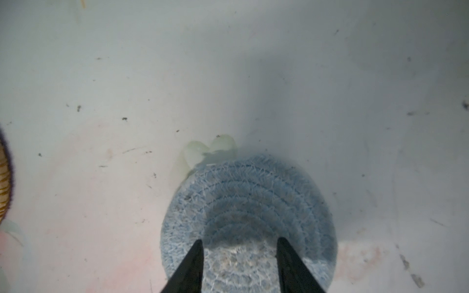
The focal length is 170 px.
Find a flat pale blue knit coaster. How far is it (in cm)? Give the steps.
Position in the image: (249, 197)
Endpoints: (162, 223), (333, 223)
Size in pixels = 333 - 162 = 171 px
Real size ~ 10.8 cm
Distance = focal length * real size / size in pixels = 170 * 10.8 / 171 = 10.7 cm
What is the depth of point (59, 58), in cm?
11.0
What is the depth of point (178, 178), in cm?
10.8
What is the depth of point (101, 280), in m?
0.122
